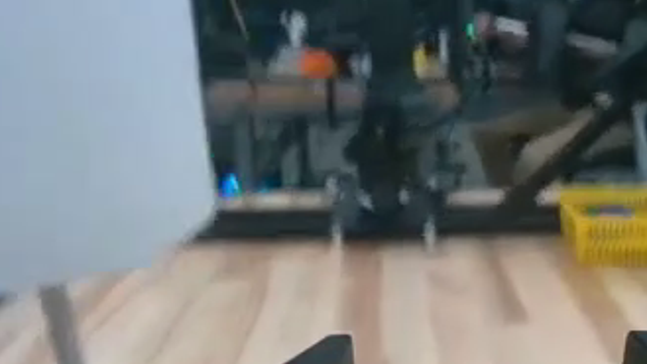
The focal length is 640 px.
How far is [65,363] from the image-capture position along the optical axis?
332 mm

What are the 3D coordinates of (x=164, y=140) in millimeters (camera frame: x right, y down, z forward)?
(-62, -16, 274)

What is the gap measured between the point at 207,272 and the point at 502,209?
34.7cm

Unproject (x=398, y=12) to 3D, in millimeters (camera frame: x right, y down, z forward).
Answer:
(81, -176, 684)

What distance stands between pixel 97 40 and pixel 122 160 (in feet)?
0.143

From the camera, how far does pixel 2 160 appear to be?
23.9 centimetres

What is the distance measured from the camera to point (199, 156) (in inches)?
11.92

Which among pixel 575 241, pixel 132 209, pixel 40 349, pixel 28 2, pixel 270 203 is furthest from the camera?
pixel 270 203

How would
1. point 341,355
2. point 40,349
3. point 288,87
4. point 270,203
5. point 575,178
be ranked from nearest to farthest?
point 341,355
point 40,349
point 575,178
point 270,203
point 288,87

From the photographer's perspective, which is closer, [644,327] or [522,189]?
[644,327]

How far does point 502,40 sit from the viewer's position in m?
0.526

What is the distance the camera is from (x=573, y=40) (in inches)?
19.12

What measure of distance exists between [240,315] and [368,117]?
267mm

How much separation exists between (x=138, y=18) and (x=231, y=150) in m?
2.110

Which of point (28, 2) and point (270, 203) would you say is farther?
point (270, 203)

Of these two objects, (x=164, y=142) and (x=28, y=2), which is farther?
(x=164, y=142)

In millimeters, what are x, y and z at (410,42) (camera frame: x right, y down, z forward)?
(95, -148, 694)

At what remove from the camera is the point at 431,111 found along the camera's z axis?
0.701 metres

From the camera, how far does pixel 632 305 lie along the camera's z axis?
21.61 inches

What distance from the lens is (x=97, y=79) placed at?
0.247 metres

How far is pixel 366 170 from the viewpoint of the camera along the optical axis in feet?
2.444

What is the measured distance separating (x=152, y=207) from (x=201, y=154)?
44 millimetres
